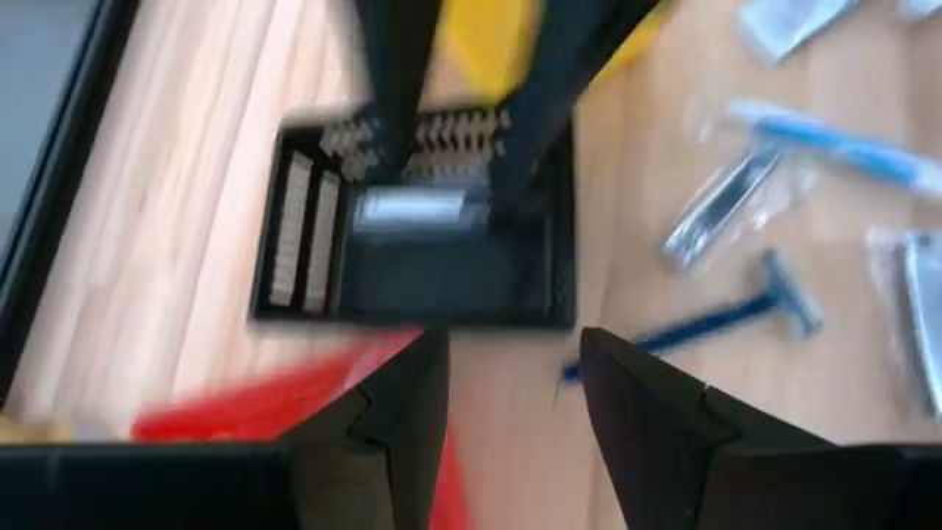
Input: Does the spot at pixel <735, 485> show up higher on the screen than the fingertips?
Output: No.
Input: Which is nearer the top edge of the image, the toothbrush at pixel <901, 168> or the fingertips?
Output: The toothbrush at pixel <901, 168> is nearer the top of the image than the fingertips.
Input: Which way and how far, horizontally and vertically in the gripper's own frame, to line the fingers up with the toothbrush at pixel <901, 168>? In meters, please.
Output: You'd move 0.187 m right and 0.025 m up.
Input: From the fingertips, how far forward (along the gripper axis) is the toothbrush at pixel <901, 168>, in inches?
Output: It's 4.9 in.
